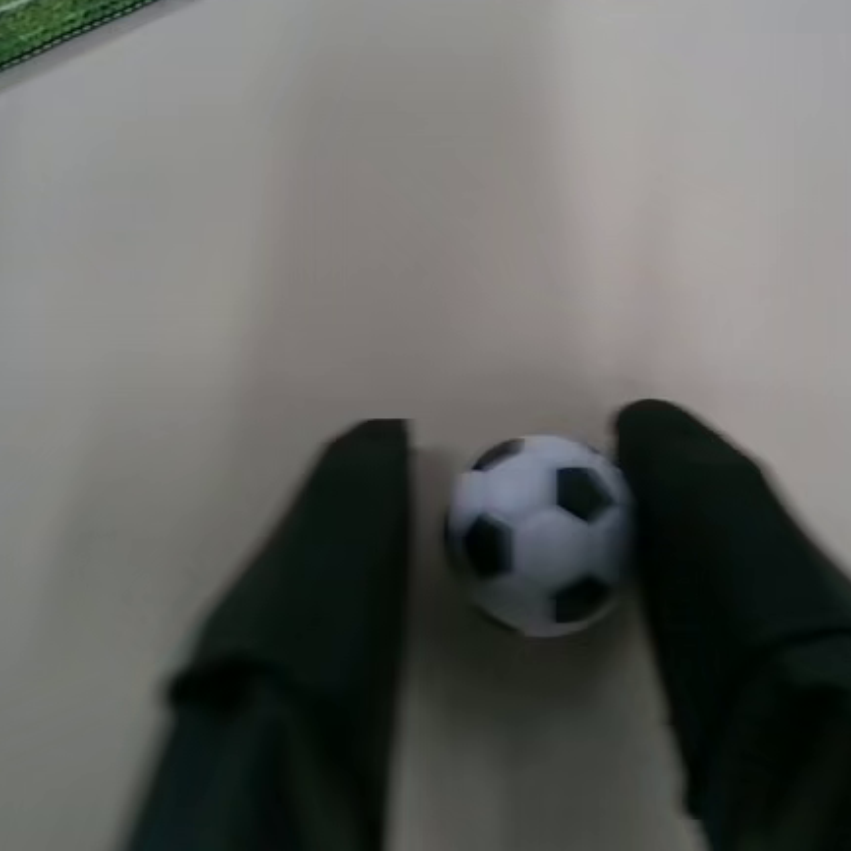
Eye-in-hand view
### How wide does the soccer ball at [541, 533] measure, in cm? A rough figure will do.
I'd say 2 cm.

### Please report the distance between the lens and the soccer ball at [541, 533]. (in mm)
79 mm from the camera.

